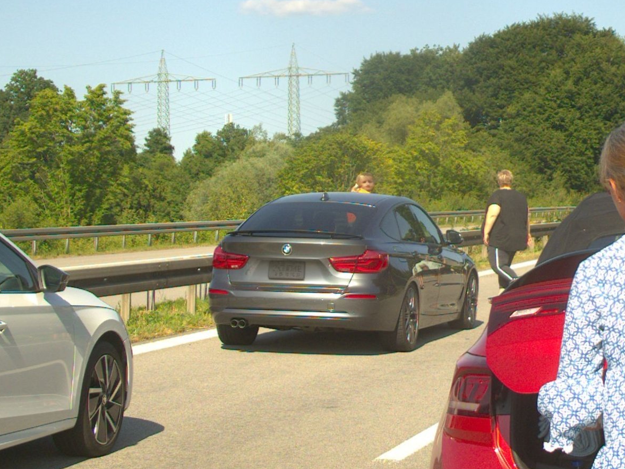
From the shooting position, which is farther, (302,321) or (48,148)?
(48,148)

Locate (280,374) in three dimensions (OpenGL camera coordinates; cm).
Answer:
(-26, -113, -1476)

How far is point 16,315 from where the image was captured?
8940 millimetres

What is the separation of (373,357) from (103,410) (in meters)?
6.57

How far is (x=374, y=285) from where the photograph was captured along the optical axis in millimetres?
16163

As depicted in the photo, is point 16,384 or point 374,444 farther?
point 374,444

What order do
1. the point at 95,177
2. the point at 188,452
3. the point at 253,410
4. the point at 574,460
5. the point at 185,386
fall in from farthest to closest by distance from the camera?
the point at 95,177
the point at 185,386
the point at 253,410
the point at 188,452
the point at 574,460

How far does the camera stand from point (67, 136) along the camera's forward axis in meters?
76.9

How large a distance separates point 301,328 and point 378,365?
1.53m

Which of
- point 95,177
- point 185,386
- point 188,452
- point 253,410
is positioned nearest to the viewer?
point 188,452

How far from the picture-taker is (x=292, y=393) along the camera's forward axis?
1339 cm

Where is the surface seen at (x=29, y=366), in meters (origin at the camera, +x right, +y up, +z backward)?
(-1.40, -0.65, -9.07)

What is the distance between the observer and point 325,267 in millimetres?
16275

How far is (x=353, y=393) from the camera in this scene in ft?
44.0

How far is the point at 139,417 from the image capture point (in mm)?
12024

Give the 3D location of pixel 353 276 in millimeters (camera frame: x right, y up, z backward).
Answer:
(366, -371, -16111)

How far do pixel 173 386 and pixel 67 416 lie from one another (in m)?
4.26

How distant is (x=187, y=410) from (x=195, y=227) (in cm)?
4514

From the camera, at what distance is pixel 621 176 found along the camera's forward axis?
4.00 metres

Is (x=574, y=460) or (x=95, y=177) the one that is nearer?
(x=574, y=460)

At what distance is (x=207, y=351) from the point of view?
16.6 m

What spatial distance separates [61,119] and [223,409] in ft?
209

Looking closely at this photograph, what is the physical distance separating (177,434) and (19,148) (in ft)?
213
